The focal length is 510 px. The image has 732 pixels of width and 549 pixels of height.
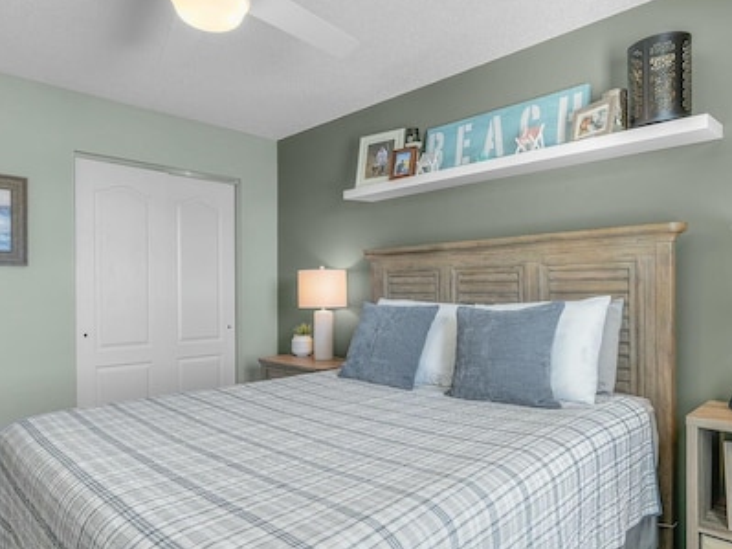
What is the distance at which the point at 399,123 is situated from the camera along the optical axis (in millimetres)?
3458

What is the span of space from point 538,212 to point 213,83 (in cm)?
210

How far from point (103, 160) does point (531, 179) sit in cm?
274

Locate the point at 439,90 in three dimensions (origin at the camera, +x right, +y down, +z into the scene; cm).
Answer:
(45, -115, 322)

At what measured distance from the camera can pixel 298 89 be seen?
3.29 meters

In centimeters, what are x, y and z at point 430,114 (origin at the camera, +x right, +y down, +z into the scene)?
(40, -101, 327)

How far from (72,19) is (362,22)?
1.39 m

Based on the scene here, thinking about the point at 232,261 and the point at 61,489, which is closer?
the point at 61,489

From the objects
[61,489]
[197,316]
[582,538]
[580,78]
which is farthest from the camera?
[197,316]

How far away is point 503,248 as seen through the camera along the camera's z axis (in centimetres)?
280

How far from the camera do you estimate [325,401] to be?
2206 mm

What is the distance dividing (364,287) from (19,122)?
2414mm

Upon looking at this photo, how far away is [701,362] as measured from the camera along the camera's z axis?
2.26 meters

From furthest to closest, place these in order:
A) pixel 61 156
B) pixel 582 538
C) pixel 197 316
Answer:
pixel 197 316 > pixel 61 156 > pixel 582 538

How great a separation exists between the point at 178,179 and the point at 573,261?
2.79 metres

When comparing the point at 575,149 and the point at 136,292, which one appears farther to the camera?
the point at 136,292

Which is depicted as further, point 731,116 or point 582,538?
point 731,116

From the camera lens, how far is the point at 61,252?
3187mm

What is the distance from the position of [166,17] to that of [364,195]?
1.52 meters

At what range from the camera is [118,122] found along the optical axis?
3.42 m

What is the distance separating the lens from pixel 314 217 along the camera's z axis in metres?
4.05

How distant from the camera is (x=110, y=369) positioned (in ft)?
11.2

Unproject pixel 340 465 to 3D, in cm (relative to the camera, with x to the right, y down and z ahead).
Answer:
(-7, 53, 139)
